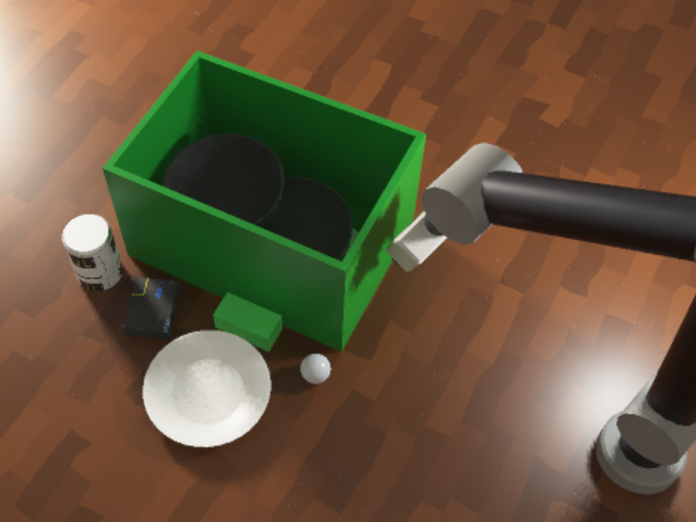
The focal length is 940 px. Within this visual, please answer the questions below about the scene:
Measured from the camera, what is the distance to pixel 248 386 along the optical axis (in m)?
1.353

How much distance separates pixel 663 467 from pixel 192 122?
2.786 feet

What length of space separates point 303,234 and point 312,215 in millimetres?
37

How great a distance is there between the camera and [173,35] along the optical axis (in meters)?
1.757

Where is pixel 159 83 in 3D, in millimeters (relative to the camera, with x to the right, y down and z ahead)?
(-343, -325, 1688)

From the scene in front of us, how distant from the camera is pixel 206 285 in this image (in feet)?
4.708

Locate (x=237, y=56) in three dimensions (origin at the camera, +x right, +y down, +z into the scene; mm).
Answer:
(-205, -380, 1730)

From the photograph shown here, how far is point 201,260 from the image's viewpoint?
54.15 inches

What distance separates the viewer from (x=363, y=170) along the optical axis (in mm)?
1458

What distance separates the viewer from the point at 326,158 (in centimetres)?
147.6

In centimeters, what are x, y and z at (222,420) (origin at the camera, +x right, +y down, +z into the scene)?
(-17.8, 22.7, 132.6)

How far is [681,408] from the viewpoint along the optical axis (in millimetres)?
1136

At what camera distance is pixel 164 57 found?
5.656 ft

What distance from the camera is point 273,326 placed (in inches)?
54.04
